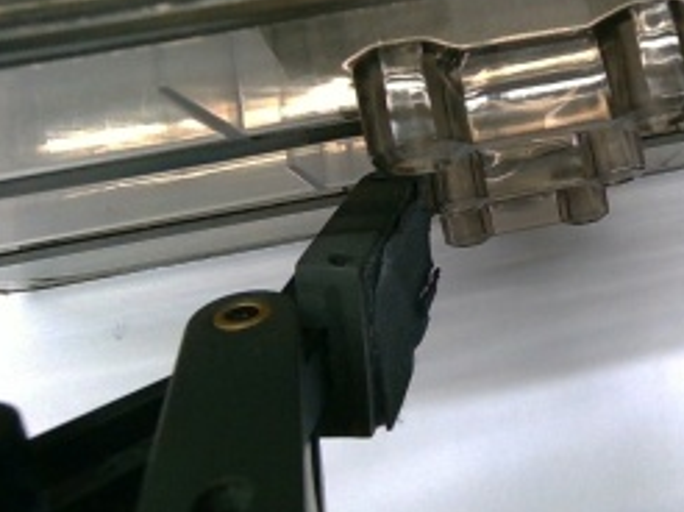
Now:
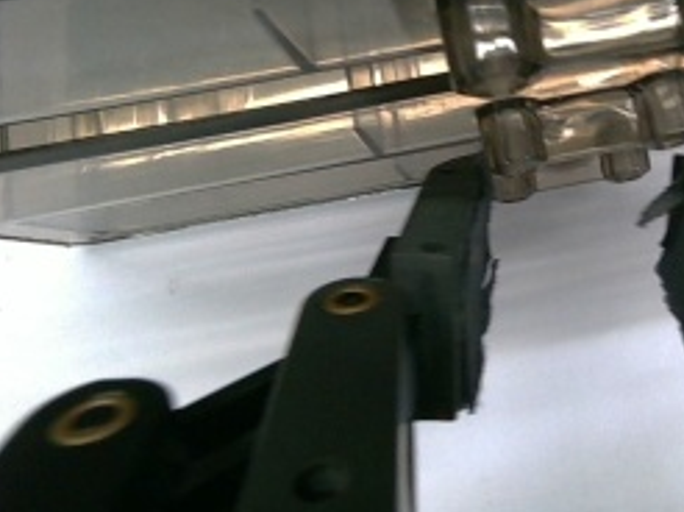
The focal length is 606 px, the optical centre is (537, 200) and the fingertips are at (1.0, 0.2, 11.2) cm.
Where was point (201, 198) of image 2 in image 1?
[142, 242]
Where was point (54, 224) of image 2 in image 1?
out of view
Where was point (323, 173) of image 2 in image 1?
[270, 214]
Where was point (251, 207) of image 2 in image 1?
[200, 251]
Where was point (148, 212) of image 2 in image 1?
[89, 258]
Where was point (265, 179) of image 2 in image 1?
[206, 219]
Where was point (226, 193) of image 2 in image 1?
[168, 236]
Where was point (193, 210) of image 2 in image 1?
[137, 254]
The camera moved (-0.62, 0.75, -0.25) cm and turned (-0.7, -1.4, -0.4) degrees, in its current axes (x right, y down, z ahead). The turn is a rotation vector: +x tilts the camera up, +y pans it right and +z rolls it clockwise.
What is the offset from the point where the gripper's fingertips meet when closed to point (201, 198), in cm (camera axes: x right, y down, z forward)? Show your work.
Match in image 1: (142, 242)
Lens distortion: small
Without the rotation = (142, 242) rotated by (0.7, 1.4, 0.4) degrees = (163, 231)
Shift in x = 163 - 201 = -38 px
Pixels from centre = 163 - 537 = -374 px
Depth = (focal length × move right - pixels from centre × move ahead) / shift = (606 × (-0.62) - (-374) × (-0.25)) / (-38) = (-375.72 - 93.5) / (-38) = -469.22 / (-38) = 12.3 cm
Right of the camera = (x - centre x) × depth / focal length = (201 - 537) × 12.3 / 606 = -6.8 cm
Down from the camera = (y - centre y) × depth / focal length = (198 - 200) × 12.3 / 606 = 0.0 cm
Offset = (right, down, depth) - fingertips = (-6.8, 0.0, 12.3) - (1.0, 0.2, 11.2) = (-7.8, -0.2, 1.1) cm
If I closed now, would that point be between the fingertips? no
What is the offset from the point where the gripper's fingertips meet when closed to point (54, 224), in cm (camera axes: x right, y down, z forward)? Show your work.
Match in image 1: out of view, so can't triangulate
Estimated depth ≈ 11.9 cm
Right of the camera = (x - centre x) × depth / focal length = (54 - 537) × 11.9 / 606 = -9.5 cm
Down from the camera = (y - centre y) × depth / focal length = (224 - 200) × 11.9 / 606 = 0.5 cm
Offset = (right, down, depth) - fingertips = (-9.5, 0.5, 11.9) - (1.0, 0.2, 11.2) = (-10.5, 0.3, 0.7) cm
If I closed now, would that point be between the fingertips? no
